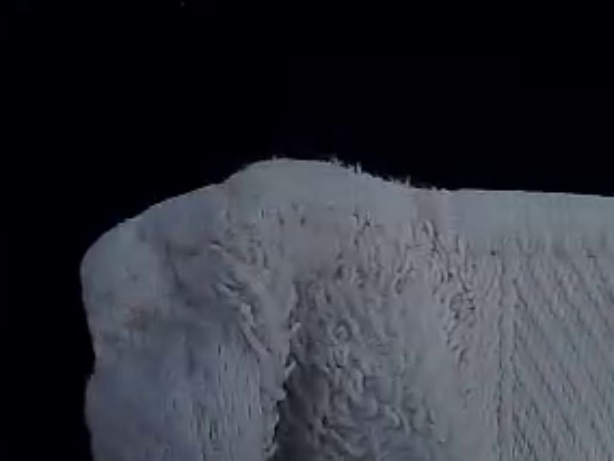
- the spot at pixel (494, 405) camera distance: 133 mm.
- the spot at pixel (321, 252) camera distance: 125 mm.
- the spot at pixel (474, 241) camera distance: 138 mm.
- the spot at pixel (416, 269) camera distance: 133 mm.
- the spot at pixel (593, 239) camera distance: 139 mm.
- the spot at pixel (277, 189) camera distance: 123 mm.
